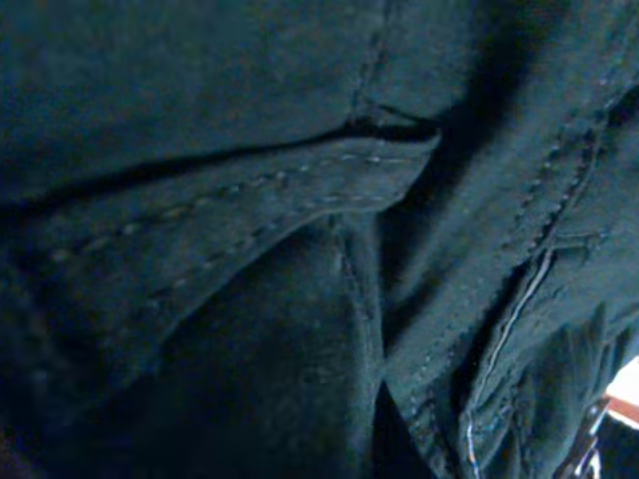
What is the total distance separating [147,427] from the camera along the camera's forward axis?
0.07 m

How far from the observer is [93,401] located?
6.6 centimetres

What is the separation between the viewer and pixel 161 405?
2.79 inches

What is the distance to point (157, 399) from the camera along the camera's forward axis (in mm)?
71
